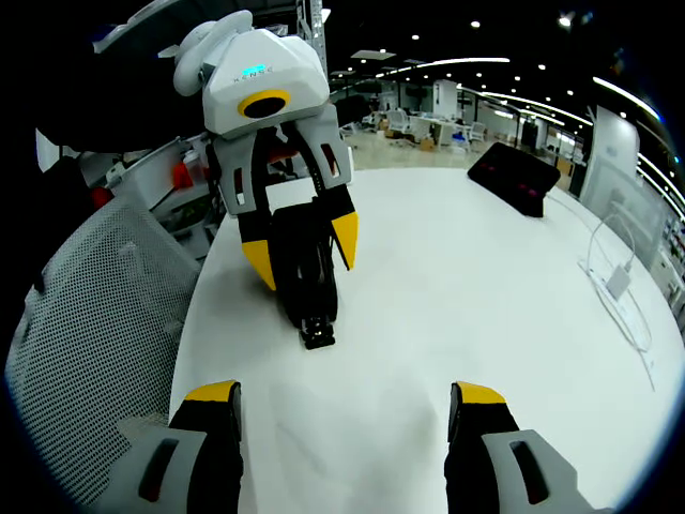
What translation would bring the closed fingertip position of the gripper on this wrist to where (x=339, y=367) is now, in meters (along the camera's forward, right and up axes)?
(0.034, -0.008, -0.010)

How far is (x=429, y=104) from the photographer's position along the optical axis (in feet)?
12.680

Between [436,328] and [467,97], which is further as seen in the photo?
[467,97]

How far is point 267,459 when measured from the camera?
105 millimetres

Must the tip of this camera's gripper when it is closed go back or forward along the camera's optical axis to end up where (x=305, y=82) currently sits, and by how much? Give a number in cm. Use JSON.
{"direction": "back", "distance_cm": 3.3}

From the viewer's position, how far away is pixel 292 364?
163 mm

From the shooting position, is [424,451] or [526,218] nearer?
[424,451]

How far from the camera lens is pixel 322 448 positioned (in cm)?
11.4

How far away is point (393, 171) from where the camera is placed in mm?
492

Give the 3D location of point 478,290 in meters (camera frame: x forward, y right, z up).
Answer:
(0.207, 0.140, -0.019)

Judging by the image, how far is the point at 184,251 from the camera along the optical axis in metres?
0.271

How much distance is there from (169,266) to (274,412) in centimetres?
23.2

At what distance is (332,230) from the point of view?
0.171 meters

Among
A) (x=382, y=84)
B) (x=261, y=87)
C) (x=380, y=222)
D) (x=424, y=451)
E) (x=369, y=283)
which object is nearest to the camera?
(x=261, y=87)

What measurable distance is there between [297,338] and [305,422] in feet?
0.234

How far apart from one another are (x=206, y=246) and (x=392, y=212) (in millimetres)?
1428

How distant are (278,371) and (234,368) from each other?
39 millimetres

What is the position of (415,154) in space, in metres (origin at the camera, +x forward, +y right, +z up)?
(2.897, 1.037, 1.725)

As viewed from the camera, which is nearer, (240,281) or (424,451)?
(424,451)

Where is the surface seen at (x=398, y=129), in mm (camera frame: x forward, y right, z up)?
(3205, 903, 2418)

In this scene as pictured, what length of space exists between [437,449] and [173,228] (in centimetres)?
175.7

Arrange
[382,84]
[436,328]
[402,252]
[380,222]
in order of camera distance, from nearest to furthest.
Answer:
[436,328] → [402,252] → [380,222] → [382,84]

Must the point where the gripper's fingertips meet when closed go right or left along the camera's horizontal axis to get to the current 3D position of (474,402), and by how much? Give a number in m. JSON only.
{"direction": "right", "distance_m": 0.056}

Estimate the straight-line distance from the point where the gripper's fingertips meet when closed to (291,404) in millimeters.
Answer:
54

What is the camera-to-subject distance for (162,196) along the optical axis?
0.900 meters

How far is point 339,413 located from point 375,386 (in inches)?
1.28

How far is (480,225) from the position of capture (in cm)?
30.2
